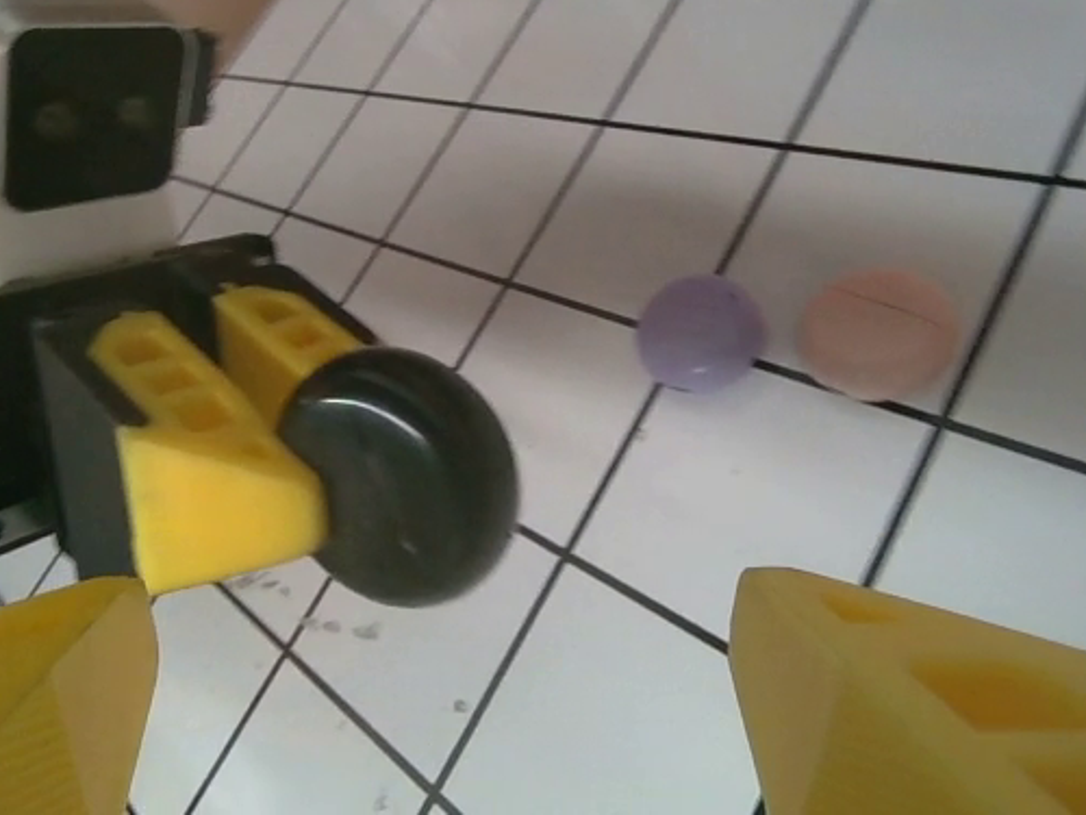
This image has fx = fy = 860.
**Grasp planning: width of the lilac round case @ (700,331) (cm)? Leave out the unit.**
4.8

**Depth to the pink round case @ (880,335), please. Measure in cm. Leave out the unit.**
29.1

